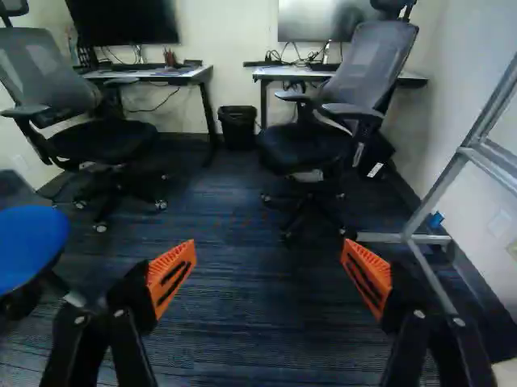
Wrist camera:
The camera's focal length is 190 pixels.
Wider than 0.23 m? I mean the black bin. (Y/N)
Y

